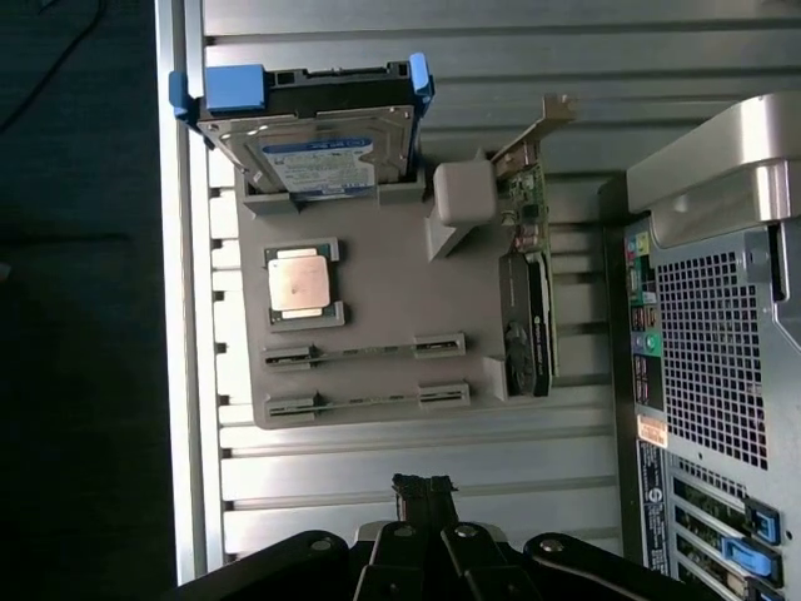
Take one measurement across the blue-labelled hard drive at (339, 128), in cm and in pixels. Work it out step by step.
Physical size: about 10.3 cm
Edge pixels: (206, 137), (417, 124)
Apparent size = sqrt((417 - 206)^2 + (137 - 124)^2) = 211 px
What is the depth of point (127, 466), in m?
1.178
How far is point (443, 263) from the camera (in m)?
0.370
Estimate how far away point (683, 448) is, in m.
0.303
